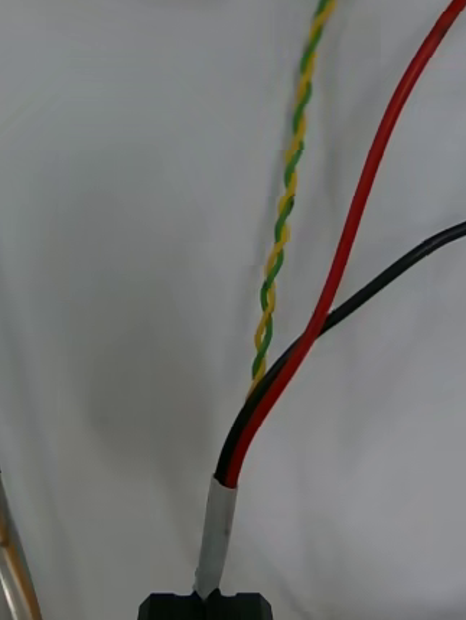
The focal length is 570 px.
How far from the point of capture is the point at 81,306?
4.28 inches

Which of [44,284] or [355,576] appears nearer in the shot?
[44,284]

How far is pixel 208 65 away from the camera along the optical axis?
9.5cm

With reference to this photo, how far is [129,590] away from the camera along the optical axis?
132mm

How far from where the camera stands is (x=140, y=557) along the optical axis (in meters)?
0.128

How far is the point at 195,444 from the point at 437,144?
0.241 feet

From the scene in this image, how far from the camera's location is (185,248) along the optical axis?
4.14 inches

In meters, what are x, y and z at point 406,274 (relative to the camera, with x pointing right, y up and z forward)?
(0.032, 0.006, 0.107)

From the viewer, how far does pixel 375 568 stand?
12.9 centimetres

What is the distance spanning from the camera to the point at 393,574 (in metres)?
0.129

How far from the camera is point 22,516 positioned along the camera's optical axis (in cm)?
12.5

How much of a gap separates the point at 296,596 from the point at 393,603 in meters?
0.023

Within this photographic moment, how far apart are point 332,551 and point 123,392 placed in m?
0.060

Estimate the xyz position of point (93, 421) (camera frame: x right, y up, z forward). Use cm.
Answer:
(-2.9, -2.3, 11.7)

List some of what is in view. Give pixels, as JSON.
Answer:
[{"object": "cable", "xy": [217, 522]}]

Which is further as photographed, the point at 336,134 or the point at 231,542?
the point at 231,542

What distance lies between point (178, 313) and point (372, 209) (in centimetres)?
4.0
